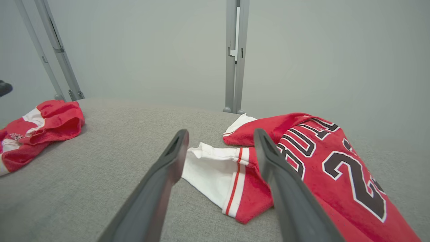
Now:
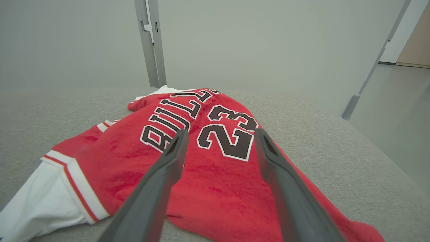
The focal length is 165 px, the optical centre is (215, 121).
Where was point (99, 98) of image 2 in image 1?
[189, 121]
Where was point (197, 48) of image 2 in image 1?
[280, 74]
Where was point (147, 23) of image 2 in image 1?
[233, 48]
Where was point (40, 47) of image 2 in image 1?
[144, 65]
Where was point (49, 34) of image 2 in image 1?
[153, 55]
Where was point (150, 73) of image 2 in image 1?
[227, 94]
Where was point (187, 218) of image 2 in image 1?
out of view
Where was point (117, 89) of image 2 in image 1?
[203, 112]
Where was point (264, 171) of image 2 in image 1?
on the gripper
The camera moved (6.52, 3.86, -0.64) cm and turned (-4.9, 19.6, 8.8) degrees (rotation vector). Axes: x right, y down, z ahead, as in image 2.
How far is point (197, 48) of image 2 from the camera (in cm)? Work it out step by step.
Match in image 1: (280, 74)
Lens distortion: small
Corrected for the turn = (280, 74) rotated by (4.9, -19.6, -8.8) degrees = (213, 57)
Shift in x = 213 - 197 = 16 px
Pixels from centre = 213 - 215 = -2 px
Depth = (focal length * move right - pixels from centre * move ahead) / shift = (165 * 6.52 - (-2) * (-0.64)) / 16 = (1075.8 - 1.28) / 16 = 1074.52 / 16 = 67.2 cm
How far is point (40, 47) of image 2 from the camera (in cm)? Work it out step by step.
Match in image 1: (144, 65)
Lens distortion: too large to triangulate
Depth ~ 63.6 cm
